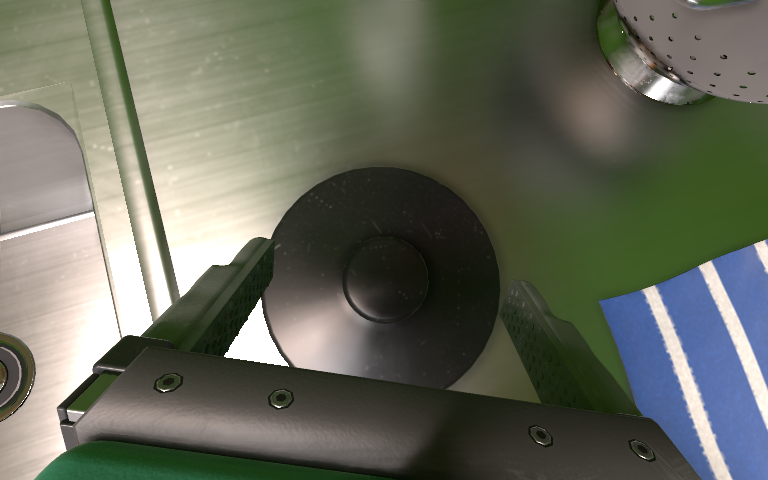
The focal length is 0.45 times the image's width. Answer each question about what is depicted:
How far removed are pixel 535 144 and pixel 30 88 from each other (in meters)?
0.35

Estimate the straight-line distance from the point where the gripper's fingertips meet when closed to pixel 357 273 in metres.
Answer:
0.04

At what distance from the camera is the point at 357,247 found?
0.674 ft

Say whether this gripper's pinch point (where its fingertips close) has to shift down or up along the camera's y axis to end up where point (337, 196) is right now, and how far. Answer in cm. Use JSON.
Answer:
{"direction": "up", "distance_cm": 4.5}

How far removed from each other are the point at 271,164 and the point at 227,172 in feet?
0.10

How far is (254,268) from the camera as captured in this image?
0.439 feet

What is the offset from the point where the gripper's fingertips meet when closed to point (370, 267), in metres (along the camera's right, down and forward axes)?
(-0.011, -0.002, 0.038)

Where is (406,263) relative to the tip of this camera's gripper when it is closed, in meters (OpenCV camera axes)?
(0.009, -0.004, 0.040)

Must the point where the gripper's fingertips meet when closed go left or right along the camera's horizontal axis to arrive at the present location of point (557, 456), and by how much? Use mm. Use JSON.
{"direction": "right", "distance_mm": 28}

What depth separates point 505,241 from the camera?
25.1cm

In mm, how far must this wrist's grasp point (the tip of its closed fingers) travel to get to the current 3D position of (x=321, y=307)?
64

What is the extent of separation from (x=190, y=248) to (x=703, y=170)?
379 mm

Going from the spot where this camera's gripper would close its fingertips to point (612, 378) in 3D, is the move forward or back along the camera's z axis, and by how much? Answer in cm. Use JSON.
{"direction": "back", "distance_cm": 5.5}

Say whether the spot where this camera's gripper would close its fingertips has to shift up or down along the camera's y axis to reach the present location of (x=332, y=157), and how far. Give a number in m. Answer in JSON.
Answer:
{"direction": "up", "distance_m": 0.076}

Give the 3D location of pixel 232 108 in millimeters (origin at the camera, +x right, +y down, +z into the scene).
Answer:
(-107, -93, 251)

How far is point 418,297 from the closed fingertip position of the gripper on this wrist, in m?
0.04

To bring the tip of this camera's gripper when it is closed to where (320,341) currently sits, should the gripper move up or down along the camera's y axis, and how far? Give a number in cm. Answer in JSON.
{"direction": "down", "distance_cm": 4.1}

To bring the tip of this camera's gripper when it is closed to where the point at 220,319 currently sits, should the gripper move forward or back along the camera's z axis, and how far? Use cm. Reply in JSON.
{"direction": "back", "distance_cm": 5.7}

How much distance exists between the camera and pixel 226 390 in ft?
0.22

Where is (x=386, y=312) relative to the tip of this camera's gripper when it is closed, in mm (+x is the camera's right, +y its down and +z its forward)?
(-2, 23, 34)
